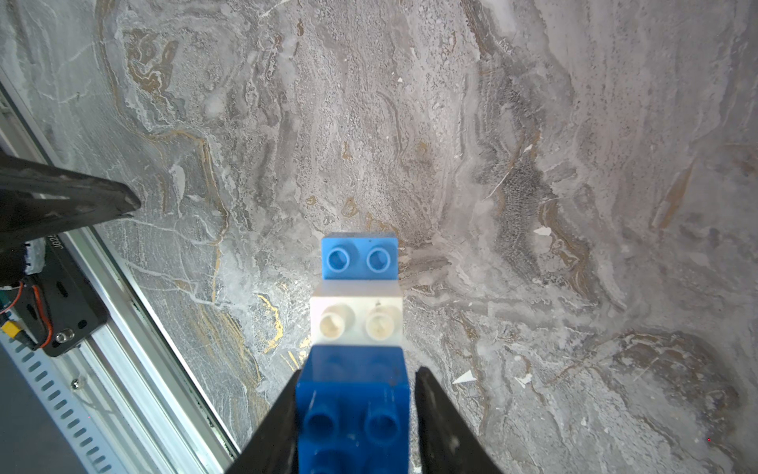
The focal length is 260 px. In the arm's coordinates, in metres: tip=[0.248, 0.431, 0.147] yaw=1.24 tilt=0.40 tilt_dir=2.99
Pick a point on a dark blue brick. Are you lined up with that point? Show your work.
Dark blue brick: pixel (353, 410)
Going straight down, the gripper lands at: (365, 385)
Gap right in the image ≈ -0.002 m
Gap up in the image ≈ 0.005 m (as if seen from straight overhead; perspective puts the point's pixel below the landing spot)
Image right, in the arm's axes = (cos(yaw), sin(yaw)) = (cos(1.24), sin(1.24)) = (0.325, 0.946)
Image up, in the arm's axes = (-sin(yaw), cos(yaw)) = (-0.946, 0.325)
Move = gap right · image right + gap up · image up = -0.002 · (0.325, 0.946) + 0.005 · (-0.946, 0.325) = (-0.005, 0.000) m
New position = tip + move = (0.248, 0.431) + (-0.005, 0.000) = (0.243, 0.431) m
Distance to move = √((-0.005)² + 0.000²) = 0.005 m
Lined up (within 0.02 m)? 0.005 < 0.02, so yes
